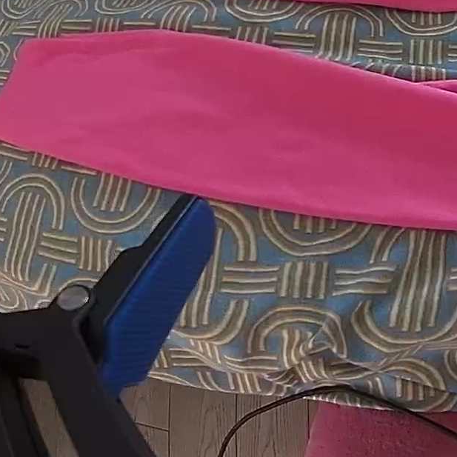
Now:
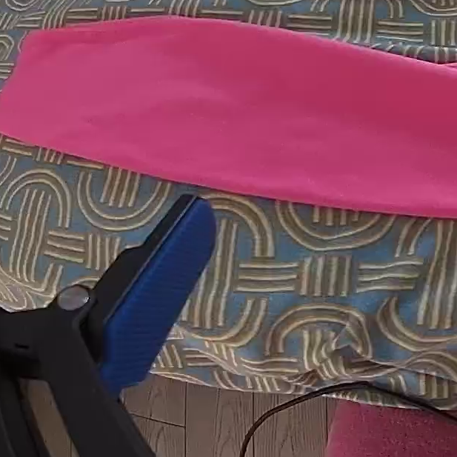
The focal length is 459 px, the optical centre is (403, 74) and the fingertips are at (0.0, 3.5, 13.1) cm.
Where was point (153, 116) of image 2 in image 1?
[144, 126]
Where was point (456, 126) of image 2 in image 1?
[430, 141]
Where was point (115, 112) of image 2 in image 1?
[108, 120]
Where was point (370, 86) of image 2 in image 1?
[351, 102]
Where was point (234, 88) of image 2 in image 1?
[222, 101]
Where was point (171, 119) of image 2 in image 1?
[161, 129]
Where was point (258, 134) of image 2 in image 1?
[243, 145]
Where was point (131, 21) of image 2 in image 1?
[124, 34]
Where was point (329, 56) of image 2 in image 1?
[313, 73]
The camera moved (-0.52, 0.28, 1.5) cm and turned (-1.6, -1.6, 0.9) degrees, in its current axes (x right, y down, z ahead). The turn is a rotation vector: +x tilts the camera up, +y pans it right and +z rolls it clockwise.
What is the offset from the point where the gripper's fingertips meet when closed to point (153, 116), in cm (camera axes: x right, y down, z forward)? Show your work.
Same point in image 1: (144, 126)
Lens distortion: too large to triangulate
Depth by eye ≈ 24.6 cm
Right of the camera ≈ -15.1 cm
Down from the camera ≈ 2.5 cm
From the fingertips = (right, down, depth) - fingertips = (-15.1, 2.5, 24.6) - (0.0, 3.5, 13.1) = (-15.1, -1.0, 11.5) cm
Between the fingers? no
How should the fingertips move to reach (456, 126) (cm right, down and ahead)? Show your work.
Same point in image 1: (430, 141)
Lens distortion: small
With the camera's turn undone = (430, 141) rotated by (1.6, 1.6, -0.9) degrees = (444, 128)
Parallax in x = 444 - 456 = -12 px
Pixels from centre = 444 - 403 = 41 px
Depth = (focal length × move right - pixels from centre × move ahead) / parallax = (459 × (-0.52) - 41 × 1.5) / (-12) = (-238.68 - 61.5) / (-12) = -300.18 / (-12) = 25.0 cm
Right of the camera = (x - centre x) × depth / focal length = (456 - 403) × 25.0 / 459 = 2.9 cm
Down from the camera = (y - centre y) × depth / focal length = (126 - 74) × 25.0 / 459 = 2.8 cm
From the fingertips = (right, down, depth) - fingertips = (2.9, 2.8, 25.0) - (0.0, 3.5, 13.1) = (2.9, -0.7, 11.9) cm
Between the fingers? no
